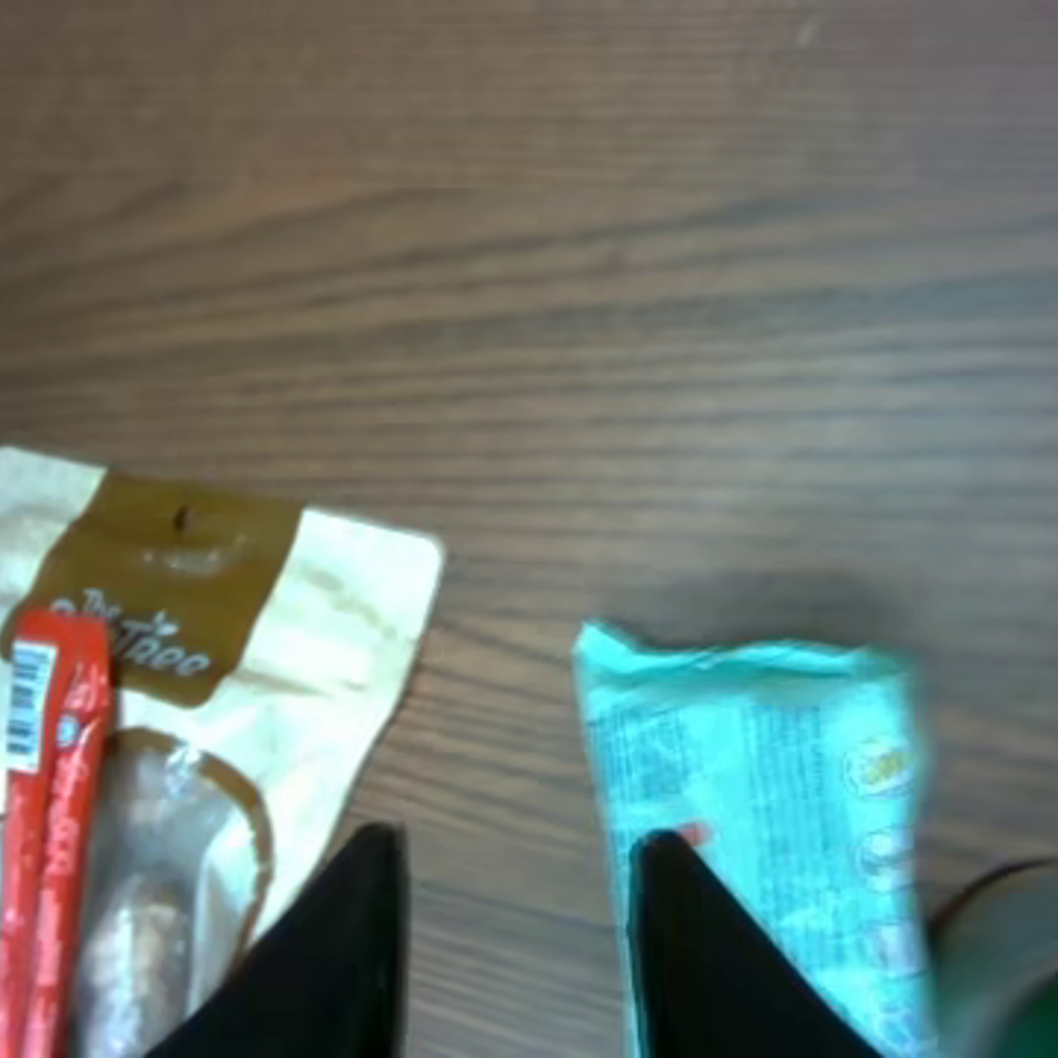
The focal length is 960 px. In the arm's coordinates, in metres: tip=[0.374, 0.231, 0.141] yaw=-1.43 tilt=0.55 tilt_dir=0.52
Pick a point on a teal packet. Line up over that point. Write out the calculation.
Teal packet: pixel (756, 747)
Going straight down, the gripper lands at: (651, 722)
Error right in the image ≈ 0.024 m
Error up in the image ≈ -0.004 m
Image right, in the arm's axes = (cos(yaw), sin(yaw)) = (cos(-1.43), sin(-1.43)) = (0.140, -0.990)
Image up, in the arm's axes = (-sin(yaw), cos(yaw)) = (0.990, 0.140)
Move = error right × image right + error up × image up = 0.024 × (0.140, -0.990) + (-0.004) × (0.990, 0.140) = (-0.001, -0.024) m
Target = tip + move = (0.374, 0.231) + (-0.001, -0.024) = (0.373, 0.207) m
Distance to move = √((-0.001)² + (-0.024)²) = 0.024 m
Lined up already (within 0.02 m)? 0.024 ≥ 0.02, so no
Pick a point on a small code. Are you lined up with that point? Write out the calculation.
Small code: pixel (30, 659)
Going straight down, the gripper lands at: (651, 722)
Error right in the image ≈ -0.160 m
Error up in the image ≈ 0.012 m
Image right, in the arm's axes = (cos(yaw), sin(yaw)) = (cos(-1.43), sin(-1.43)) = (0.140, -0.990)
Image up, in the arm's axes = (-sin(yaw), cos(yaw)) = (0.990, 0.140)
Move = error right × image right + error up × image up = -0.160 × (0.140, -0.990) + 0.012 × (0.990, 0.140) = (-0.011, 0.160) m
Target = tip + move = (0.374, 0.231) + (-0.011, 0.160) = (0.363, 0.391) m
Distance to move = √((-0.011)² + 0.160²) = 0.160 m
Lined up (within 0.02 m)? 0.160 ≥ 0.02, so no
